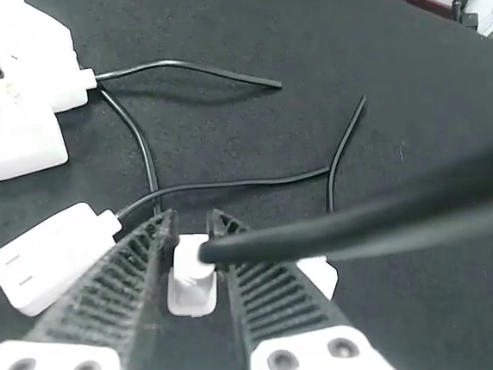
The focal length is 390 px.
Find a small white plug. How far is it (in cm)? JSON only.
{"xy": [191, 277], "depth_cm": 11.5}
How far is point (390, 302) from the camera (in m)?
0.204
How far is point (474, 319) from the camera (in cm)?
20.6
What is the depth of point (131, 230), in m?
0.203
